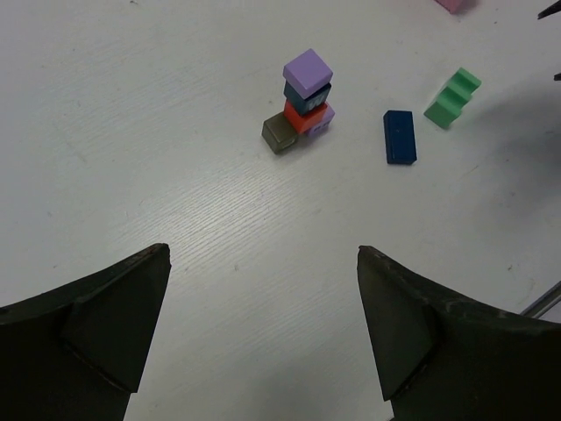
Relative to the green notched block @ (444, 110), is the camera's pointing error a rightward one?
no

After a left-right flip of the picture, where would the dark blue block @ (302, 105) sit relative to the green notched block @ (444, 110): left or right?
right

